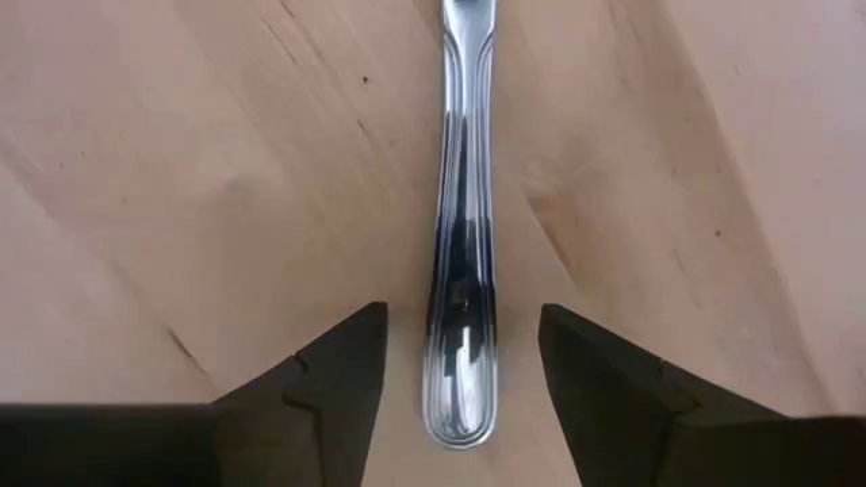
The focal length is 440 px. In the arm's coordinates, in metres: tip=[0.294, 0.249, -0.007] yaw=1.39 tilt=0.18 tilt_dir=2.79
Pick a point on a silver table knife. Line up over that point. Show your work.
Silver table knife: at (462, 319)
Going straight down, the gripper lands at: (471, 320)
Gap right in the image: about -0.003 m
Gap up in the image: about 0.000 m
Image right, in the arm's axes = (cos(yaw), sin(yaw)) = (cos(1.39), sin(1.39)) = (0.180, 0.984)
Image up, in the arm's axes = (-sin(yaw), cos(yaw)) = (-0.984, 0.180)
Move = gap right * image right + gap up * image up = -0.003 * (0.180, 0.984) + 0.000 * (-0.984, 0.180) = (-0.001, -0.003) m
New position = tip + move = (0.294, 0.249) + (-0.001, -0.003) = (0.293, 0.246) m
Distance to move = sqrt((-0.001)^2 + (-0.003)^2) = 0.003 m
Already lined up (within 0.02 m)? 0.003 < 0.02, so yes
